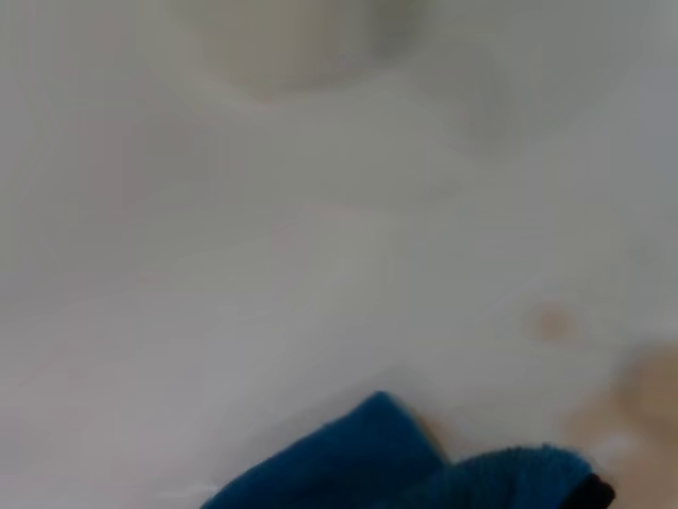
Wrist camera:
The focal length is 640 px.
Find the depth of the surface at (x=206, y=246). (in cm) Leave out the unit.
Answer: 23.2
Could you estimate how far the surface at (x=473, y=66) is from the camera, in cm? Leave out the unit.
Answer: 24.0
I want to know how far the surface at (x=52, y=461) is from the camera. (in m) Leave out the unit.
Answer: 0.214
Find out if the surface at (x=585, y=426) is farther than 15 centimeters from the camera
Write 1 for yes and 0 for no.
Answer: 1
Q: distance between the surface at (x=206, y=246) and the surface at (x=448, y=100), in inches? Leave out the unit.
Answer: 4.1
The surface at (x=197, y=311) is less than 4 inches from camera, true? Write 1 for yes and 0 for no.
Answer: 0
